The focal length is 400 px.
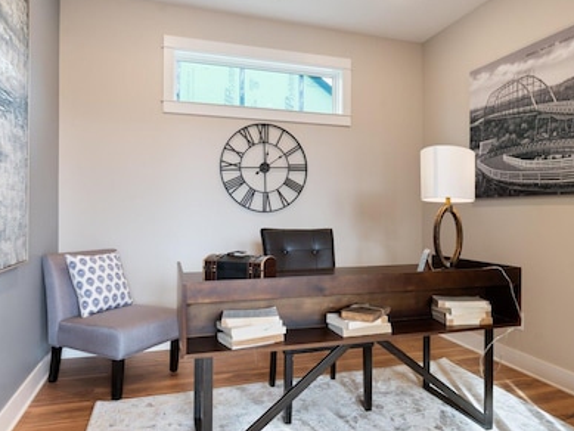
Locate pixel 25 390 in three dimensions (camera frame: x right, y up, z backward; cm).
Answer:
(-146, -98, -229)

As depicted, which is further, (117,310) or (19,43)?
(117,310)

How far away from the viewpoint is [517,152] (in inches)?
109

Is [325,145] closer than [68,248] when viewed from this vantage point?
No

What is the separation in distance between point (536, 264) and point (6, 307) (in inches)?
127

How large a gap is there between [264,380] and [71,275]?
1433 mm

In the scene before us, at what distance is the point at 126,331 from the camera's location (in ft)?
7.75

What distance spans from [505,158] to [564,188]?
0.50 metres

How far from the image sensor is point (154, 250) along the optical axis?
3232 millimetres

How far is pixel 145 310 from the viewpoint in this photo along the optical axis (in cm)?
270

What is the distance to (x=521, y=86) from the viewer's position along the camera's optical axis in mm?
2720

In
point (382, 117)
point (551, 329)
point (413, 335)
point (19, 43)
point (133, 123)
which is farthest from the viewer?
point (382, 117)

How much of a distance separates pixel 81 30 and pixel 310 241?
237 centimetres

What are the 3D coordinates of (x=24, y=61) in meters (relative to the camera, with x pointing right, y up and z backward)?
(-1.44, 0.85, -2.21)

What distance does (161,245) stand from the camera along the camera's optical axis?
3.25 m

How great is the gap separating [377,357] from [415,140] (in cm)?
210

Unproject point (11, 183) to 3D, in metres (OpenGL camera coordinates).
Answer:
(-1.36, 0.16, -2.00)

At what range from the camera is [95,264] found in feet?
8.90

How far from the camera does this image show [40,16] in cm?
256

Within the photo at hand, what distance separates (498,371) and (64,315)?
2952mm

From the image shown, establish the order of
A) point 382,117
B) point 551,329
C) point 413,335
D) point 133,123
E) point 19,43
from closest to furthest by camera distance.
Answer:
point 413,335
point 19,43
point 551,329
point 133,123
point 382,117

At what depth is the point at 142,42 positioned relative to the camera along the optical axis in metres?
3.17

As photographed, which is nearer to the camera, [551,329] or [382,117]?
[551,329]
